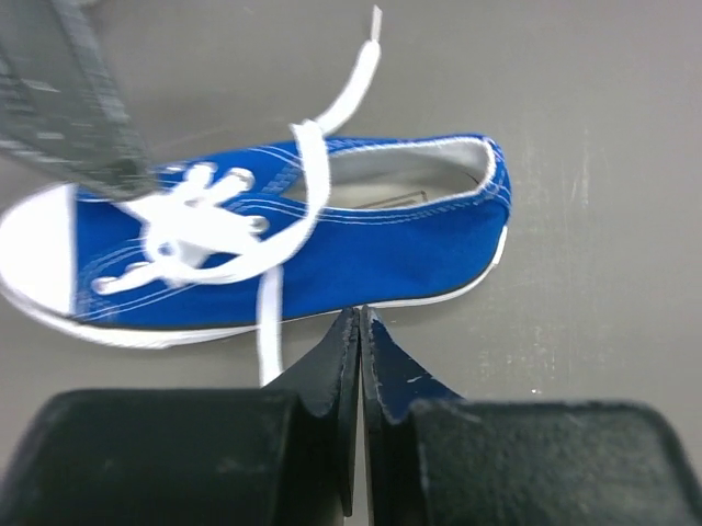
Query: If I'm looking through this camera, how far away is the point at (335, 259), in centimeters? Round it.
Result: 19
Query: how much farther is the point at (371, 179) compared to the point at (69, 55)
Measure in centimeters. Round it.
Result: 10
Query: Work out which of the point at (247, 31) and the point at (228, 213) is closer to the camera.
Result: point at (228, 213)
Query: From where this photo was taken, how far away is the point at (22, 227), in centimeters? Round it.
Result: 21
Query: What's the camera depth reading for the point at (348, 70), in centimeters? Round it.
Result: 24
